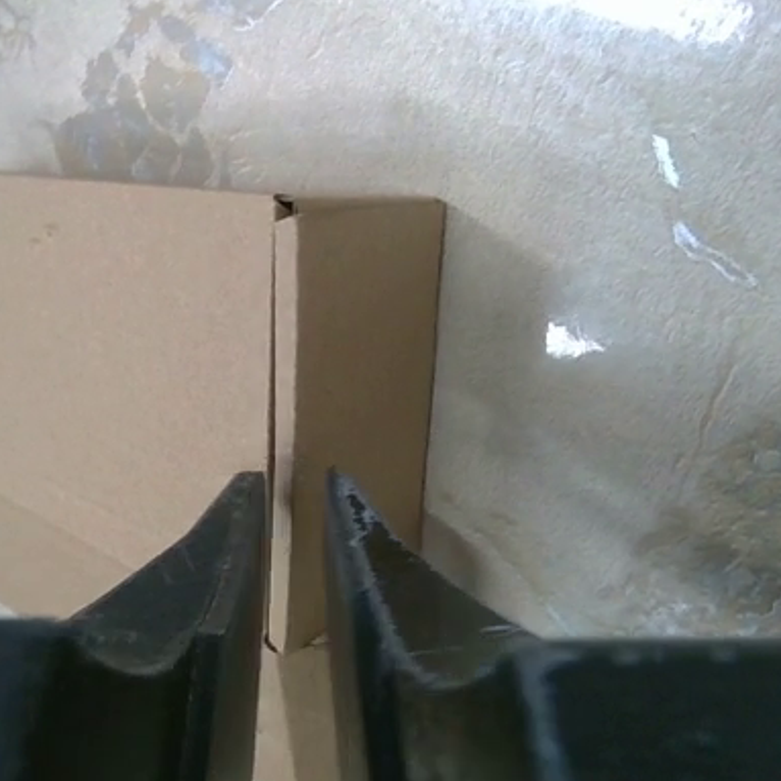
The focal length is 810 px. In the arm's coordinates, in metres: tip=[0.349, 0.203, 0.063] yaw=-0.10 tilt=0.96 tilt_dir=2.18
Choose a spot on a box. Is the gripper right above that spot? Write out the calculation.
Box: pixel (117, 345)
Where the gripper would land: (388, 451)
Offset right in the image ≈ -0.055 m
Offset up in the image ≈ 0.021 m
Image right, in the arm's axes = (cos(yaw), sin(yaw)) = (cos(-0.10), sin(-0.10)) = (0.995, -0.100)
Image up, in the arm's axes = (-sin(yaw), cos(yaw)) = (0.100, 0.995)
Move = offset right * image right + offset up * image up = -0.055 * (0.995, -0.100) + 0.021 * (0.100, 0.995) = (-0.053, 0.026) m
Target = tip + move = (0.349, 0.203) + (-0.053, 0.026) = (0.296, 0.229) m
Distance to move = sqrt((-0.053)^2 + 0.026^2) = 0.059 m
Lined up (within 0.02 m)? 0.059 >= 0.02, so no
